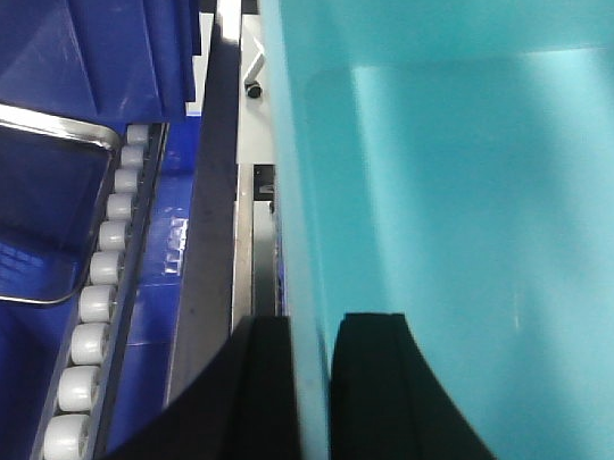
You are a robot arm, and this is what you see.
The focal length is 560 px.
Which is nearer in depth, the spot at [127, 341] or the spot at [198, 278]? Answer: the spot at [198, 278]
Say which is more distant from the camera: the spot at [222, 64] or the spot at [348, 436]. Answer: the spot at [222, 64]
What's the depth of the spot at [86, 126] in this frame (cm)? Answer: approx. 57.7 cm
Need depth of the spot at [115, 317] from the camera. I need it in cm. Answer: approx. 46.4 cm
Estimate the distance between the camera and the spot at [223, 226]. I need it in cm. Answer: approx. 43.7 cm
